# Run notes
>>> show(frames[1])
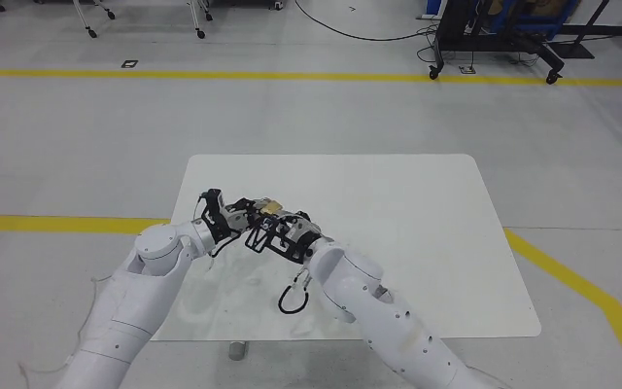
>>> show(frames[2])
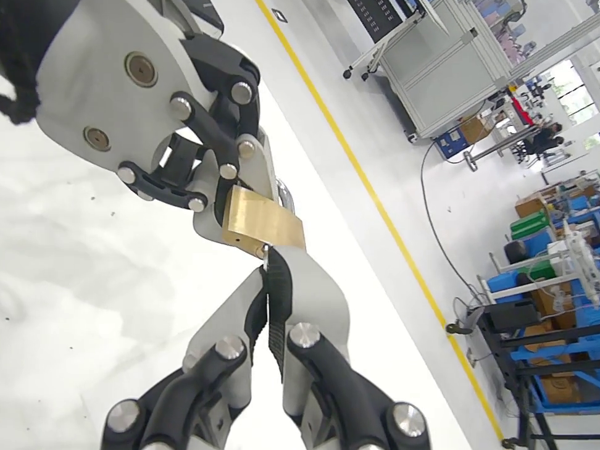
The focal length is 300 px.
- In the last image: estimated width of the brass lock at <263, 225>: 0.028 meters
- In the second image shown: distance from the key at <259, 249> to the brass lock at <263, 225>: 0.012 meters
